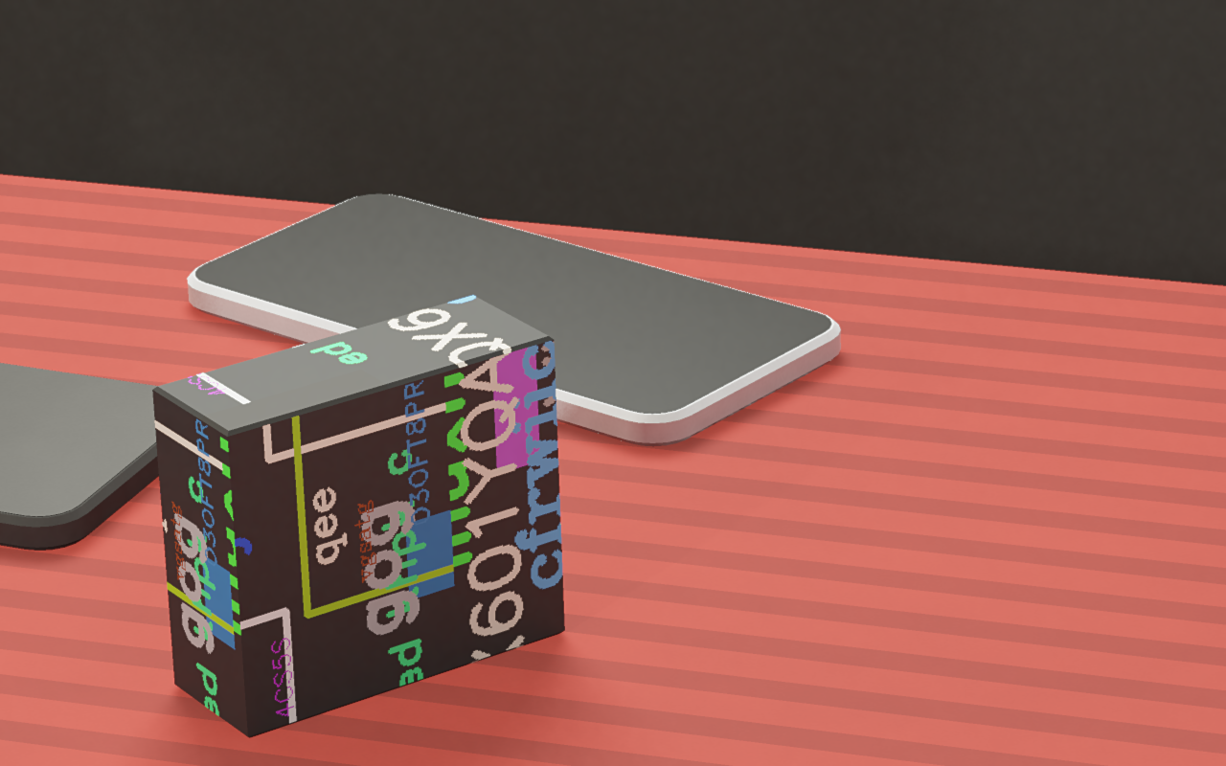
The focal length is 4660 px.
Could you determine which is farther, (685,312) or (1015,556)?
(685,312)

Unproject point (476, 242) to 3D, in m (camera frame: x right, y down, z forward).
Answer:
(-0.034, -0.035, 1.174)

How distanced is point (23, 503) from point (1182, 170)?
57.9cm

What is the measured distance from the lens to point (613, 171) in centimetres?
157.7

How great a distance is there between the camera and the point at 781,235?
5.141 ft

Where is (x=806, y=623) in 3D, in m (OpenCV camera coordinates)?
(0.041, 0.051, 0.990)

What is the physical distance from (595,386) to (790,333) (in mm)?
55

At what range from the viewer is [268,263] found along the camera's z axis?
3.821 ft

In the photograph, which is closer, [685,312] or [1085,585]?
[1085,585]

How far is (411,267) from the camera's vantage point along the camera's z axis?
1.160 meters

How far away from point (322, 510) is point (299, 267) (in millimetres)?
229

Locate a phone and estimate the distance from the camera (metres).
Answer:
(595, 305), 1.133 metres

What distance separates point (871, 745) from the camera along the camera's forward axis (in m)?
0.938

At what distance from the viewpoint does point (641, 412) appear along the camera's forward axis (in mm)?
1074

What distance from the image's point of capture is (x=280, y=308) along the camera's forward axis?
1139mm

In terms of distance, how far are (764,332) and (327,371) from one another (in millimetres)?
192

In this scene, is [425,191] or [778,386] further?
[425,191]

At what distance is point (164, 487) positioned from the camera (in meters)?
0.951
